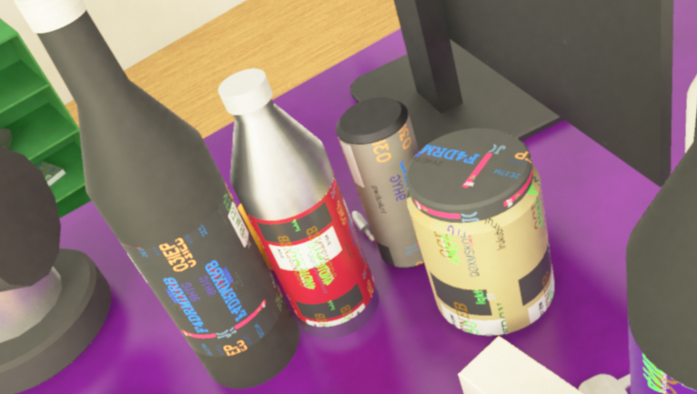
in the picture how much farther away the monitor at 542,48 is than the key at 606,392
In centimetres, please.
6.7 cm.

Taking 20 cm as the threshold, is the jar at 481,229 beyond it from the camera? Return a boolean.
True

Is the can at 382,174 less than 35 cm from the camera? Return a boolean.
False

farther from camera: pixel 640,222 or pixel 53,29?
Pixel 53,29.

